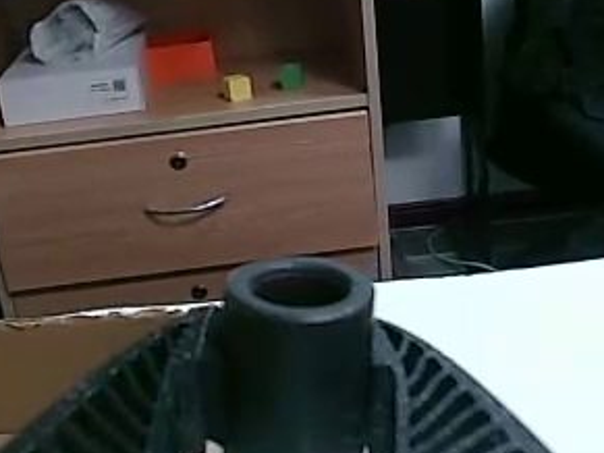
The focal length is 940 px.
Query: Is the spot at pixel (x=308, y=158) located more distant from the camera compared to the sleeve @ (x=295, y=404)?
Result: yes
Query: camera to the spot at pixel (x=447, y=34) distance pls
In centimetres, please. Roughly is fine.
Result: 147
Query: distance camera the spot at pixel (x=84, y=410)
In centimetres, please. Roughly is fine.
Result: 11
Query: What depth does the camera see the spot at pixel (x=102, y=136) at? In centimetres, please. Roughly is fine.
Result: 97
Query: Give me the direct distance from the sleeve @ (x=295, y=404) to the spot at pixel (x=308, y=158). In centimetres, please. Roughly is fine.
Result: 87
Query: closest to cam between the spot at pixel (x=372, y=364) and the spot at pixel (x=320, y=129)?
Result: spot at pixel (x=372, y=364)
